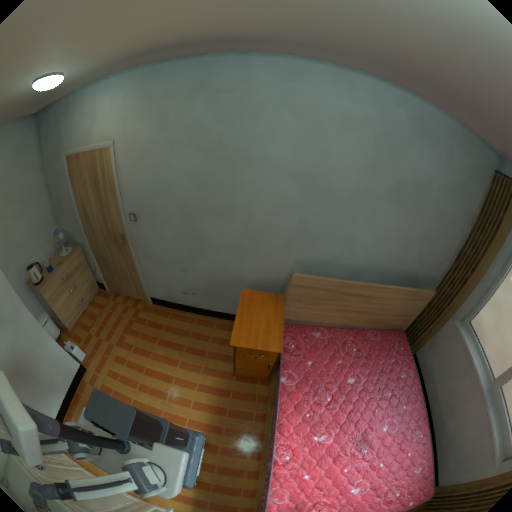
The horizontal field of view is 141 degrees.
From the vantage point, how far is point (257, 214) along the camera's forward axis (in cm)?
160.1

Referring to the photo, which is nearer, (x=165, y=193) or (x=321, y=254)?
(x=165, y=193)

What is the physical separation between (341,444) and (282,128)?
232.9 cm

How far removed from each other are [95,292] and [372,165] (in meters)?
3.663

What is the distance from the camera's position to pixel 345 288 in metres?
1.649

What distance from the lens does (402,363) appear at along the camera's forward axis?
1570 millimetres

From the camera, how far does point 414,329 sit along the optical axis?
2.053 metres

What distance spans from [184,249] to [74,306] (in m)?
1.883

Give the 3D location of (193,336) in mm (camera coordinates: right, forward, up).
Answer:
(-728, 2226, -937)

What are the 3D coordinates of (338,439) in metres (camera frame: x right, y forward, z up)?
(0.628, 1.057, -1.398)

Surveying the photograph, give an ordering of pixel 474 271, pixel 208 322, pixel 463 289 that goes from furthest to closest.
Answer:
pixel 208 322 > pixel 463 289 > pixel 474 271

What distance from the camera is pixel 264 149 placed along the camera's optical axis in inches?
50.94

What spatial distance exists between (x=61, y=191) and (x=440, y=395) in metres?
4.950

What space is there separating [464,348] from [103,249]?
13.811 ft

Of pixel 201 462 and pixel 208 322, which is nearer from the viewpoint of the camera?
pixel 201 462

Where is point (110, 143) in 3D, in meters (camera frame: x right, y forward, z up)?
(-1.246, 1.292, 0.964)

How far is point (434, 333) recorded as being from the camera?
1.687 m

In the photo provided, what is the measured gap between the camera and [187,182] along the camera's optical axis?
149.5 cm

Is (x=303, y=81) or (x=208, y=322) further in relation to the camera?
(x=208, y=322)

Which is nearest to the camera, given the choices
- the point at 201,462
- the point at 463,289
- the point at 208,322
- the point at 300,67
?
the point at 300,67

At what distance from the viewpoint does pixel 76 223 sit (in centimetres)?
187.0

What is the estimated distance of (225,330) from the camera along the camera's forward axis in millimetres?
2348

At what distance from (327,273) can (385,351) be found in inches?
42.22
